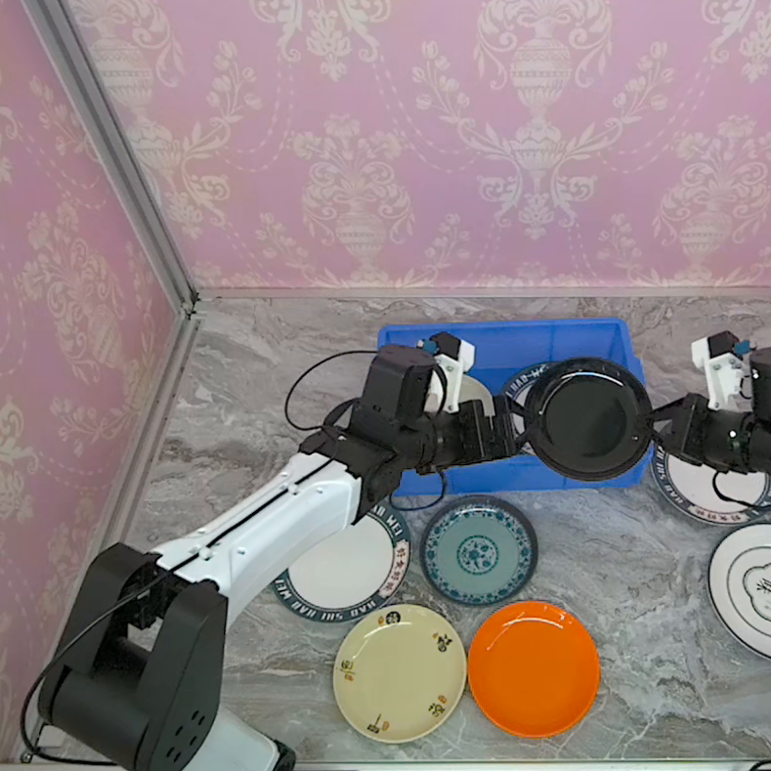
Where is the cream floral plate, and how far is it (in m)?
(400, 674), 0.841 m
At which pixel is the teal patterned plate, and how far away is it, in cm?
(478, 551), 93.8 cm
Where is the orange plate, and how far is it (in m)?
(534, 667), 0.830 m
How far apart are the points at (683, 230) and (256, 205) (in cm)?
68.1
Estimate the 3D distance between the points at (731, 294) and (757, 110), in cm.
33.9
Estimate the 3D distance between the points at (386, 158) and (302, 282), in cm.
30.8
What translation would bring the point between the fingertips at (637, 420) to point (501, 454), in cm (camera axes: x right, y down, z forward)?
-16.1, 2.9, -9.1
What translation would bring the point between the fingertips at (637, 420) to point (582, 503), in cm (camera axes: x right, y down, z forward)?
-4.8, 12.4, 13.4
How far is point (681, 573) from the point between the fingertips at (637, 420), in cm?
22.2
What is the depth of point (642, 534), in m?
0.958
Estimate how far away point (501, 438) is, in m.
0.762
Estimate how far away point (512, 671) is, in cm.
83.2
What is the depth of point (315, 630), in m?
0.877
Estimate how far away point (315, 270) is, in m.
1.238
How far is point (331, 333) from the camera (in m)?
1.188
